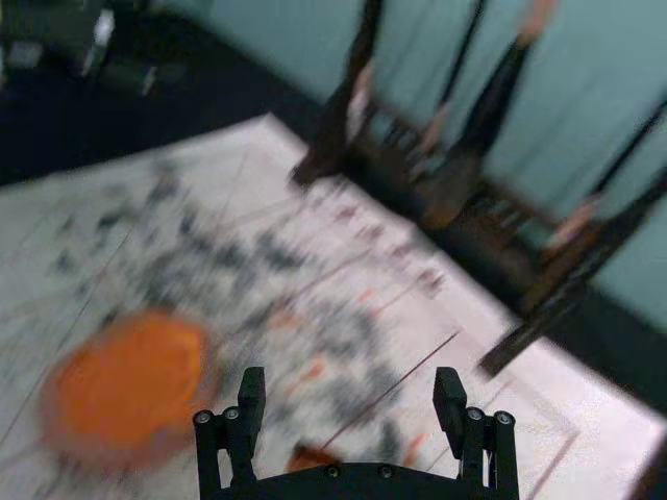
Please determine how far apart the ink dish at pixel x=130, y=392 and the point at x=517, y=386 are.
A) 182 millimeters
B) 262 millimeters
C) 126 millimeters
B

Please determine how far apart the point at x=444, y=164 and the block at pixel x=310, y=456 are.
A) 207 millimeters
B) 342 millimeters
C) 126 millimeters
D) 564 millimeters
A

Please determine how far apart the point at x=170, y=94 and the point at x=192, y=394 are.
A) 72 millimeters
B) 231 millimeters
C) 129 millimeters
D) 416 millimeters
D

